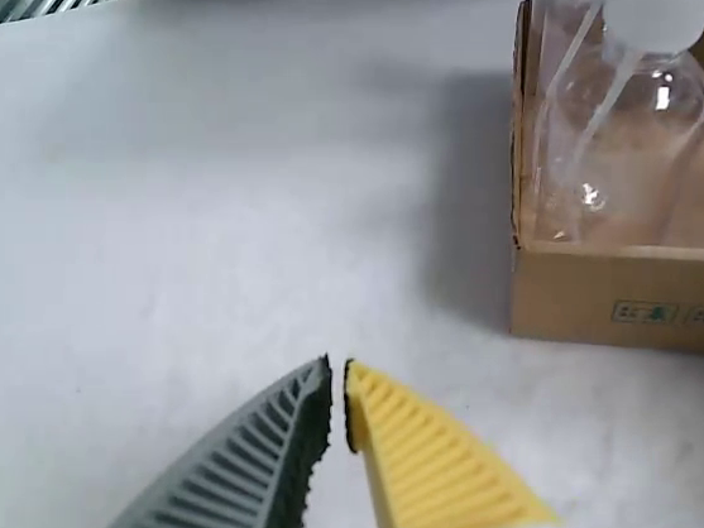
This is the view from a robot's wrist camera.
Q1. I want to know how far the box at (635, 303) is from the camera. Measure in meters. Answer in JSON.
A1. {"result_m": 0.180}

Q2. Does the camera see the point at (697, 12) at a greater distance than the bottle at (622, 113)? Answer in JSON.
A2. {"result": false}

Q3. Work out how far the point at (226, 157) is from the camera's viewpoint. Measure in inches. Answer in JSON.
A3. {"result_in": 12.1}

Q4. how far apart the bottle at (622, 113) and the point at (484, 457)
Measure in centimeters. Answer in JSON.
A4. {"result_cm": 10.9}

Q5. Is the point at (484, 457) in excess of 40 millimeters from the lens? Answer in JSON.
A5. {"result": true}

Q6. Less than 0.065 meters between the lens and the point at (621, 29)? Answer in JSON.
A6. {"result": false}

